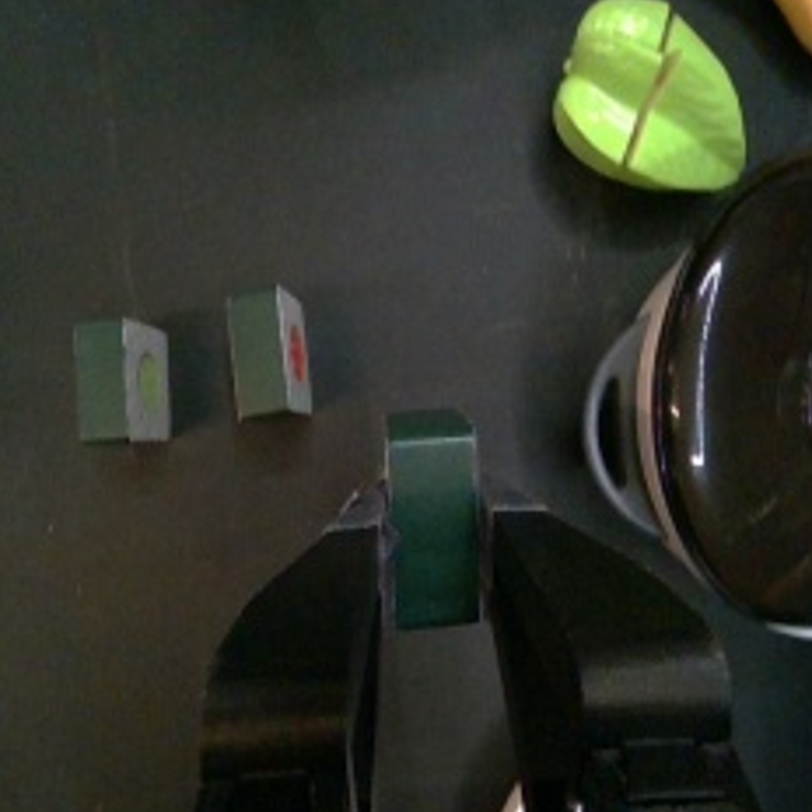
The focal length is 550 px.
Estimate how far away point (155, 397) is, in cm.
25.1
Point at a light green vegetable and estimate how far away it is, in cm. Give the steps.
Pixel: (642, 103)
Edges: (558, 92), (733, 92)
Apparent size = 733 - 558 = 175 px
Actual size: about 6.8 cm
Depth = focal length * actual size / apparent size = 550 * 6.8 / 175 = 21.4 cm
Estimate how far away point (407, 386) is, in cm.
25.7
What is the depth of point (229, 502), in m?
0.260
